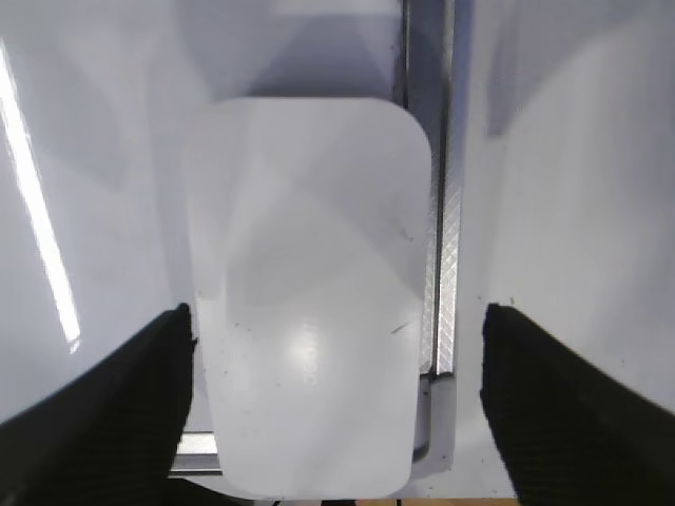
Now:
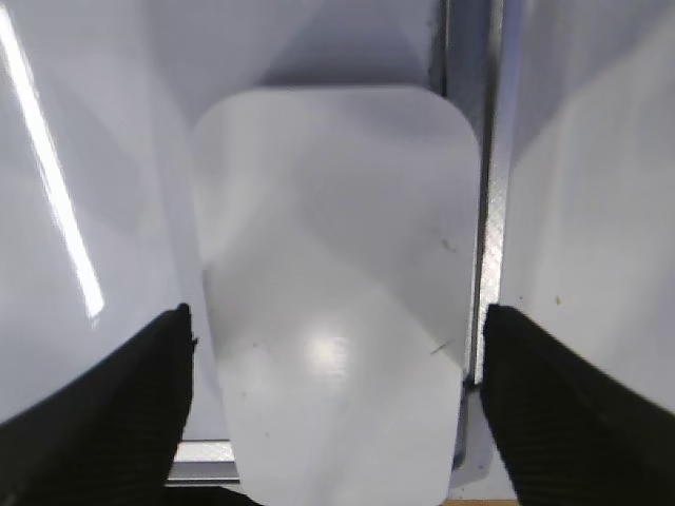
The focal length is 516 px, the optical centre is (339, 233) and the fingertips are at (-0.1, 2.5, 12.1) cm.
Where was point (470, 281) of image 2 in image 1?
[426, 272]
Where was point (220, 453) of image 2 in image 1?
[202, 446]
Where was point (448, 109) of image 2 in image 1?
[408, 120]
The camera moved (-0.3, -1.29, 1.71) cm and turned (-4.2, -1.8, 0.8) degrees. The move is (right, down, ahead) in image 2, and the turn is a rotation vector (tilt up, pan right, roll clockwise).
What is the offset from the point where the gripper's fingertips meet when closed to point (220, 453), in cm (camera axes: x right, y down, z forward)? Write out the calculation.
Same point in image 1: (202, 446)
Lens distortion: small
With the camera's turn undone = (202, 446) rotated by (4.2, 1.8, -0.8) degrees = (225, 403)
Disparity in y = 403 - 453 = -50 px
Pixels from centre = 403 - 233 = 170 px
Depth = (focal length × move down - pixels from centre × move ahead) / disparity = (516 × (-1.29) - 170 × 1.71) / (-50) = (-665.64 - 290.7) / (-50) = -956.34 / (-50) = 19.1 cm
Right of the camera = (x - centre x) × depth / focal length = (220 - 339) × 19.1 / 516 = -4.4 cm
Down from the camera = (y - centre y) × depth / focal length = (453 - 233) × 19.1 / 516 = 8.1 cm
From the fingertips = (right, down, depth) - fingertips = (-4.4, 8.1, 19.1) - (-0.1, 2.5, 12.1) = (-4.3, 5.6, 7.0) cm
Is that point where the fingertips would close? no
